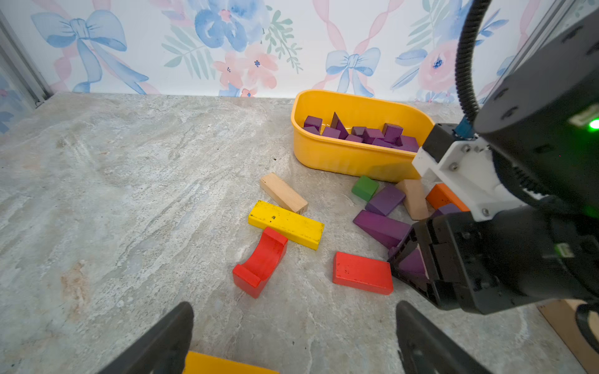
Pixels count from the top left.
### To reach the red arch at (262, 259), which way would the flat red block at (361, 274) need to slide across the image, right or left?
Left.

### Would translating the yellow storage bin at (340, 155) in the image's +x direction increase its horizontal distance from the gripper? (Y/N)
Y.

### On the screen, which way vertically is the yellow storage bin at (340, 155) from the red arch at (262, 259)? Up or down?
Up.

### Direction in the image for moving the flat red block at (361, 274) to the yellow storage bin at (340, 155)? Answer up or down.
Up.

